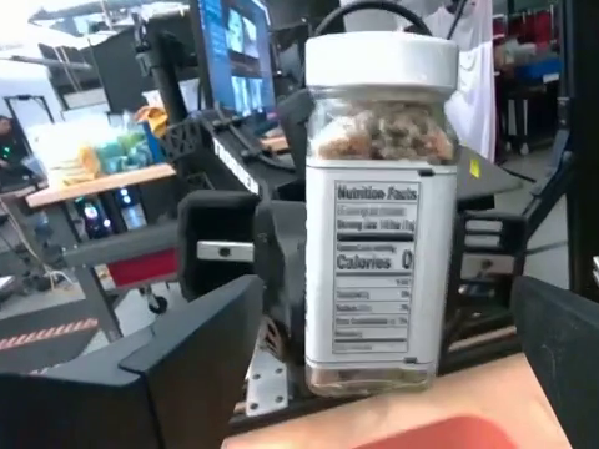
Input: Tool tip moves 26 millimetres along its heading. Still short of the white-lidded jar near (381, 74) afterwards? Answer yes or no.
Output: no
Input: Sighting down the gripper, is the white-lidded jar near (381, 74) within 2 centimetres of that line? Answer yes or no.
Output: no
